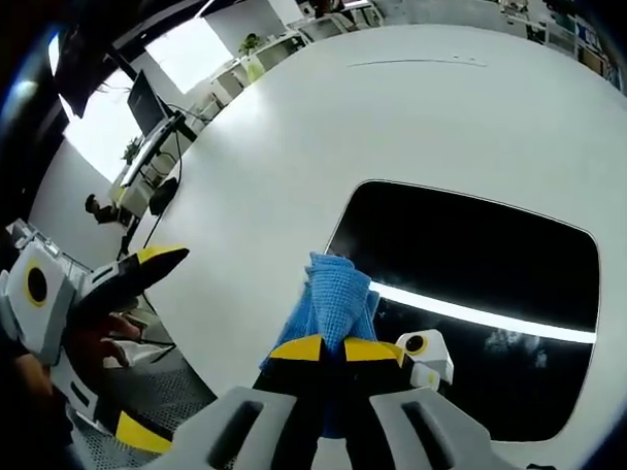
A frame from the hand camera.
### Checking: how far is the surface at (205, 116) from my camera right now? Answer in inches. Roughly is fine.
Roughly 138 inches

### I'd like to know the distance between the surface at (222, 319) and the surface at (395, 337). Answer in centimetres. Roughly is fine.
Roughly 15 centimetres

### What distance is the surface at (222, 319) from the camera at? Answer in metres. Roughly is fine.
Roughly 0.18 metres

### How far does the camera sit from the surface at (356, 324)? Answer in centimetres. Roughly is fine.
Roughly 10 centimetres

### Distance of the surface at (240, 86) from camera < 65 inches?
No

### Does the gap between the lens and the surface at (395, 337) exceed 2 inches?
Yes

